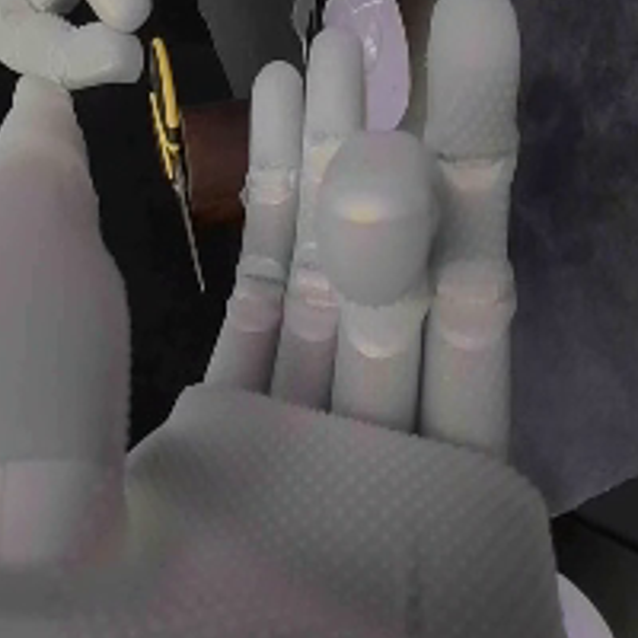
> What's the distance to the surface at x=543, y=365 from the camera position?
(A) 0.054 meters (B) 0.100 meters (C) 0.188 meters (D) 0.029 meters
C
> What's the distance to the surface at x=537, y=59 from the camera position?
(A) 0.156 meters (B) 0.296 meters
A
> What's the distance to the surface at x=212, y=177 from the camera position?
(A) 0.319 meters (B) 0.226 meters
A
> What's the distance to the surface at x=550, y=298 from the camera position?
(A) 0.179 meters (B) 0.102 meters
A
> What's the distance to the surface at x=521, y=358 from the camera position?
(A) 0.199 meters (B) 0.102 meters (C) 0.053 meters (D) 0.387 meters
A
> What's the distance to the surface at x=543, y=425 from the camera position?
(A) 0.389 meters (B) 0.193 meters
B
